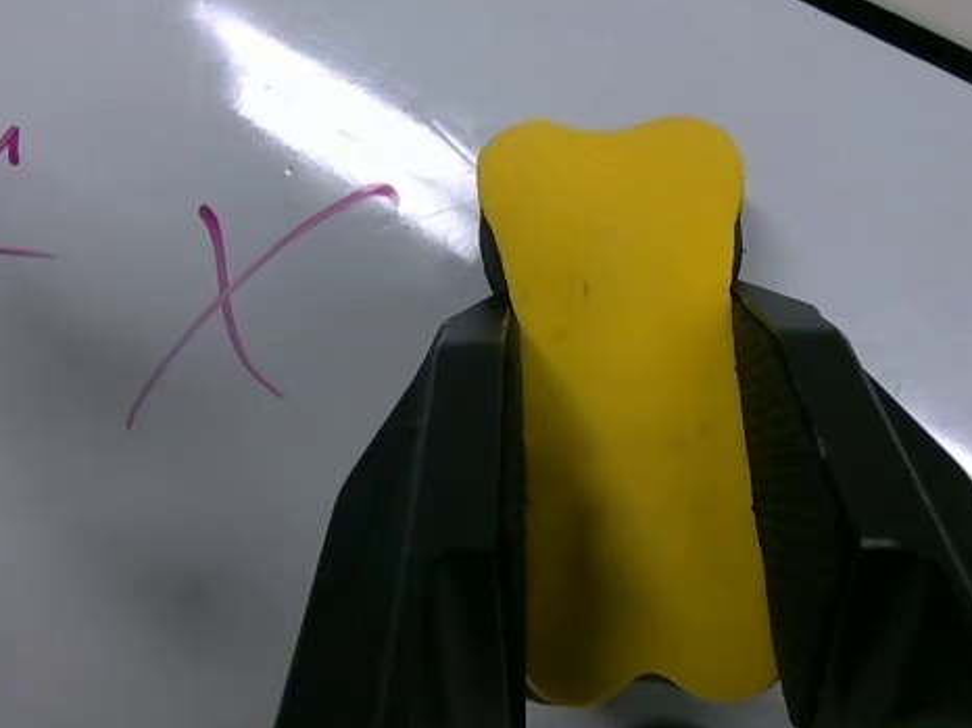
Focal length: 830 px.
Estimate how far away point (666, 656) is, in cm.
8.4
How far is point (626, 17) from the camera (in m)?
0.140
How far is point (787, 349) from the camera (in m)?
0.079
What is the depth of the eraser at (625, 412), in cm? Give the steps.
Actual size: about 6.3 cm
Edge pixels: (608, 131), (642, 675)
Size in the image = sqrt((642 - 608)^2 + (675 - 131)^2) = 545 px
Depth = focal length * actual size / size in the image = 830 * 6.3 / 545 = 9.6 cm
